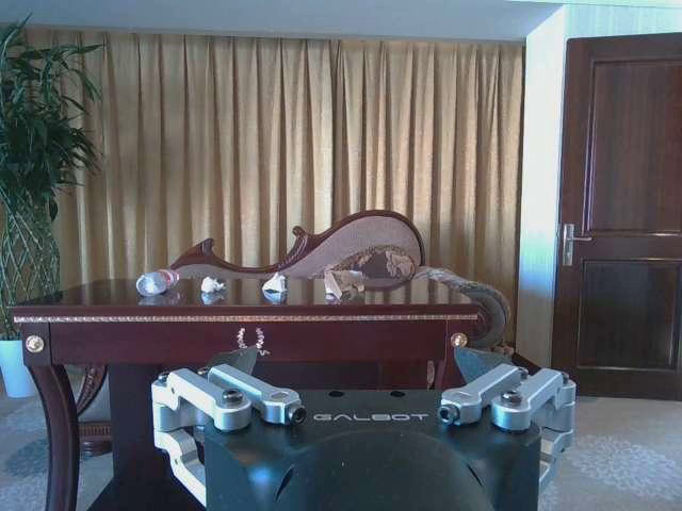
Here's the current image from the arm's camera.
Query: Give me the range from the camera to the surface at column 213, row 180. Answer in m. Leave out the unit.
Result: 3.13
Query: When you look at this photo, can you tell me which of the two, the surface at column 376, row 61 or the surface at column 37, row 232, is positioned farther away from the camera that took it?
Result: surface at column 376, row 61
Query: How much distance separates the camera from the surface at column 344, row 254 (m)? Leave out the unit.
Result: 2.60
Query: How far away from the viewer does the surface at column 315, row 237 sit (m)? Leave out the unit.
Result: 2.69
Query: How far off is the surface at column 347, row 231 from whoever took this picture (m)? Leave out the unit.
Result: 2.66
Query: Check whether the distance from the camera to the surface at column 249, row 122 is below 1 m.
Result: No
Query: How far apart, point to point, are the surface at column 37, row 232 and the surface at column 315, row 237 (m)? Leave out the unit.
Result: 1.64
